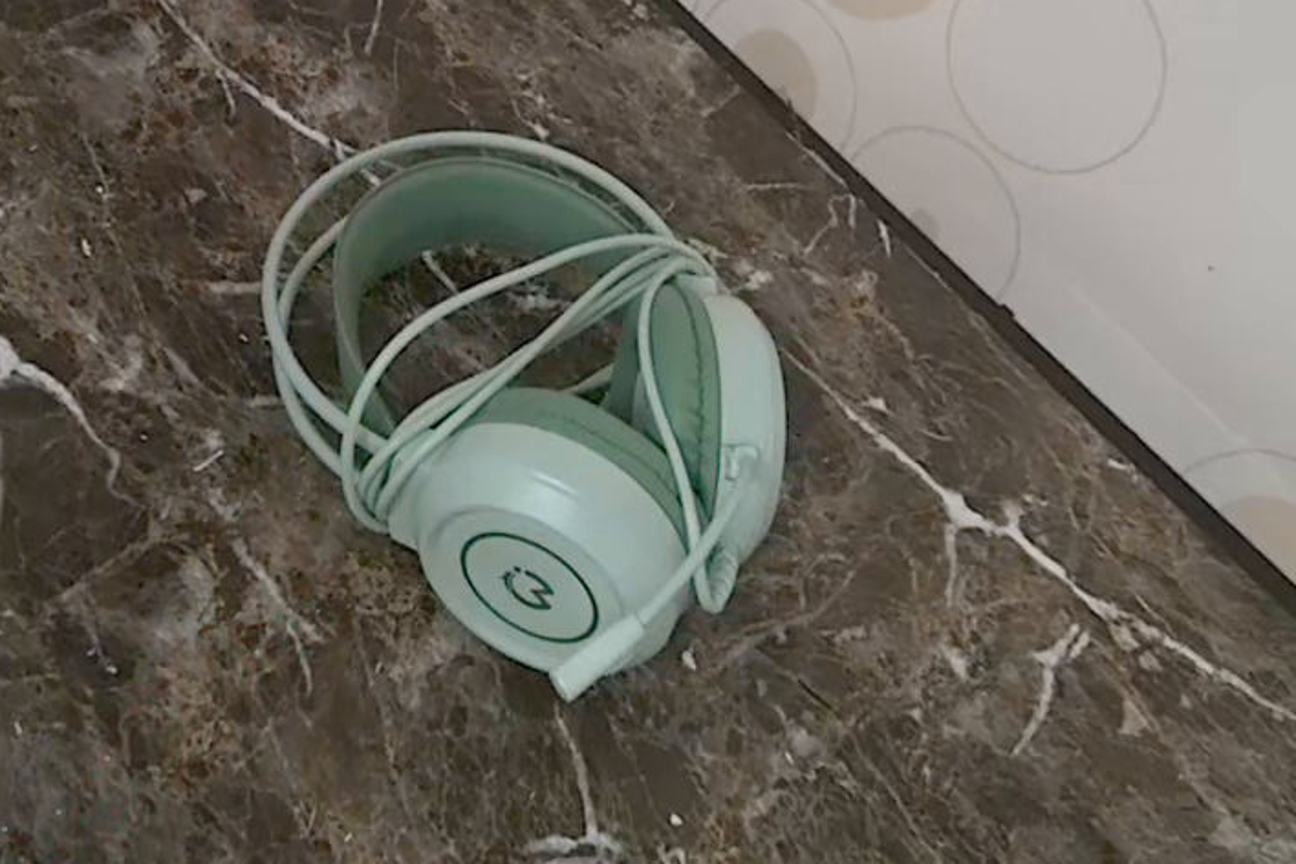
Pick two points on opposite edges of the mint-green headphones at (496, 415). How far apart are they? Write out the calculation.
Real size ≈ 15.4 cm
Opposite edges: (381, 532), (676, 236)
Size in the image = sqrt((676 - 381)^2 + (532 - 236)^2) = 418 px
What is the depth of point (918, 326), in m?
0.592
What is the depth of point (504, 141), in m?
0.535
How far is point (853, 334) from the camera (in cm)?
58.0
